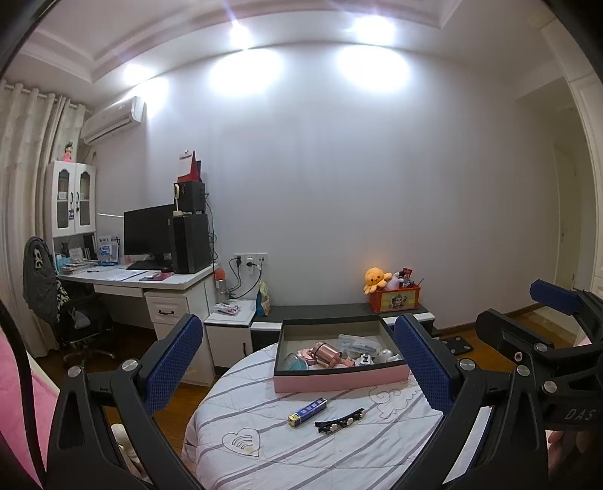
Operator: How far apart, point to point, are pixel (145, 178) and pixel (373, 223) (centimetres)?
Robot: 183.1 cm.
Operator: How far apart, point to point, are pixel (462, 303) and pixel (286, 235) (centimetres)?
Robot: 158.4 cm.
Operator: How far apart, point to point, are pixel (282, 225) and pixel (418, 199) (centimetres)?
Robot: 100.3 cm.
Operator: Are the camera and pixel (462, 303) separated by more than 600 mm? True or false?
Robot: True.
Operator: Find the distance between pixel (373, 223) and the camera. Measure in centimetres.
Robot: 152.9 cm.
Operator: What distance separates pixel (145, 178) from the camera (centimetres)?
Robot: 157.5 cm.
